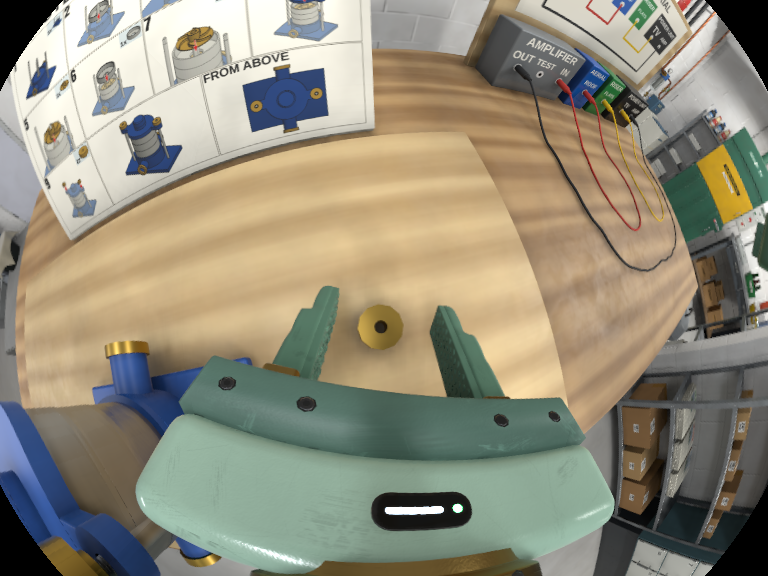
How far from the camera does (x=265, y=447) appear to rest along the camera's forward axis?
0.133 ft

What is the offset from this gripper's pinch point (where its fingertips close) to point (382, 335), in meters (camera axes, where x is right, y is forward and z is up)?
(-0.002, 0.013, -0.017)

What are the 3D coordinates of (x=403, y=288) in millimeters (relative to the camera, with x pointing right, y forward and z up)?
(14, 190, 0)

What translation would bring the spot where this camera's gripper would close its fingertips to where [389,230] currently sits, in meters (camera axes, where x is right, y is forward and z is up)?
(0.003, 0.048, 0.058)

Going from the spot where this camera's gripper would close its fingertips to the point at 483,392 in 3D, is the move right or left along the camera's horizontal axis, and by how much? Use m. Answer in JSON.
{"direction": "right", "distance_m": 0.035}

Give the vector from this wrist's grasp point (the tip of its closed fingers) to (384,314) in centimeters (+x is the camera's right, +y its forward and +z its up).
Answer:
(-0.1, 1.7, -0.4)

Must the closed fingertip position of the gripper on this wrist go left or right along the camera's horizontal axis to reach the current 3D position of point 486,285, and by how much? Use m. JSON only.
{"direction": "right", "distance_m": 0.082}

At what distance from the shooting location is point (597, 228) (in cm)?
26.2

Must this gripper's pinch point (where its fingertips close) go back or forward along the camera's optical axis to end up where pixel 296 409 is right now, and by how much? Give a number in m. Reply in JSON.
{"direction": "back", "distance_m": 0.100}

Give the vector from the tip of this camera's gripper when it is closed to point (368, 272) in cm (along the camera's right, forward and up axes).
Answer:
(-1.3, 3.7, 2.5)

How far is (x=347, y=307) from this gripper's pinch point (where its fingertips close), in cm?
4.0

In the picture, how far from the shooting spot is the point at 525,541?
2.7 centimetres

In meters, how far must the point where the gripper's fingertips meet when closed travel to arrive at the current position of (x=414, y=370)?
0.055

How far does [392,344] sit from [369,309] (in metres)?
0.027

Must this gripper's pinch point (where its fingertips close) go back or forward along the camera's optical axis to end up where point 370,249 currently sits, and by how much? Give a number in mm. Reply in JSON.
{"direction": "forward", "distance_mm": 42}

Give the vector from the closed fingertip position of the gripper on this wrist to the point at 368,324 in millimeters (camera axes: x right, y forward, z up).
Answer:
(-11, 14, -10)

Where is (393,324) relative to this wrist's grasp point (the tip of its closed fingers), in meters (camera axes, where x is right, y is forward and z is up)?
(0.005, 0.016, -0.010)

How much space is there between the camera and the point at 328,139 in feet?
0.752

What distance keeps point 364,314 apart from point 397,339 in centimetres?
2.7

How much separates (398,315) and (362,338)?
0.092ft
